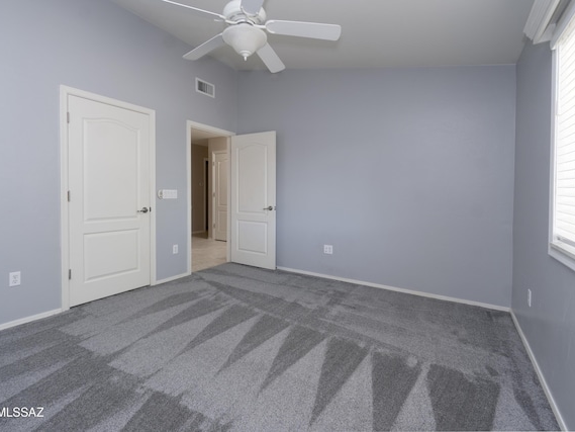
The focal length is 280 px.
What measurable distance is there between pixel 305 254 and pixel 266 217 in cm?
81

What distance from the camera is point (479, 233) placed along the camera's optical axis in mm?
3124

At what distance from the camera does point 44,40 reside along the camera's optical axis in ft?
8.03

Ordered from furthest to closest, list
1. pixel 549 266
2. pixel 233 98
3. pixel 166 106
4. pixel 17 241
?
pixel 233 98, pixel 166 106, pixel 17 241, pixel 549 266

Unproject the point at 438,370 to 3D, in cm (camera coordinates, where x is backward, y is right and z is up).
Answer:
(-193, 100, -103)

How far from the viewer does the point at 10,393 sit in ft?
5.17

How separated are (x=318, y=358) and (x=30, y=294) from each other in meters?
2.54

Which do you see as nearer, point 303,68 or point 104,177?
point 104,177

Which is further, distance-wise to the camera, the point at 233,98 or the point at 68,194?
the point at 233,98

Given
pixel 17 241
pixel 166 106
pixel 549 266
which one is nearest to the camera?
pixel 549 266

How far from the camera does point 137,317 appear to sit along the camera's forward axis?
2.58 metres

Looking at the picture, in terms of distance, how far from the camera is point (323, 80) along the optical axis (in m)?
3.88

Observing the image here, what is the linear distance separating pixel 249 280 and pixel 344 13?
10.1 feet

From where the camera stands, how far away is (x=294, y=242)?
4.26 m

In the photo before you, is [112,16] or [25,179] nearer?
[25,179]

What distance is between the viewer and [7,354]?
76.5 inches

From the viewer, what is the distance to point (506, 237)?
9.92ft

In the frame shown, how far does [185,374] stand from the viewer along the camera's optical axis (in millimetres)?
1789

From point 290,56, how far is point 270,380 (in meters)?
3.49

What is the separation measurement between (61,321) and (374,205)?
3.48 metres

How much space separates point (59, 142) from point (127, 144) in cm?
66

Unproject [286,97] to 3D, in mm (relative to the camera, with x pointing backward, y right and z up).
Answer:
(-4189, -22, 1740)

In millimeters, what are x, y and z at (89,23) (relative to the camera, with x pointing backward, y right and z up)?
(-2738, -1952, 1888)
